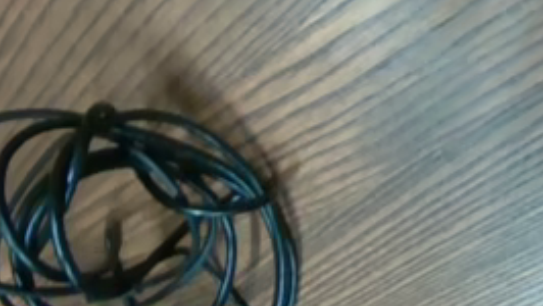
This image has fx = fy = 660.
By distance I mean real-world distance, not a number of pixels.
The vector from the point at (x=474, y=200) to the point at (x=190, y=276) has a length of one hundred forty-eight millimetres.
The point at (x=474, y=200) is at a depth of two hundred seventy millimetres.
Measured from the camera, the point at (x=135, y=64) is three hundred five millimetres away.
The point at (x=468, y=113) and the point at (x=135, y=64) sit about one hundred forty-nine millimetres from each other.
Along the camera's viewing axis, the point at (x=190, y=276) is three hundred forty millimetres out.
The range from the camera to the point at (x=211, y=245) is three hundred twenty-four millimetres.
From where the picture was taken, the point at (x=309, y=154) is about two hundred ninety millimetres away.
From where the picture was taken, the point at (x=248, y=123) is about two hundred ninety-six millimetres away.
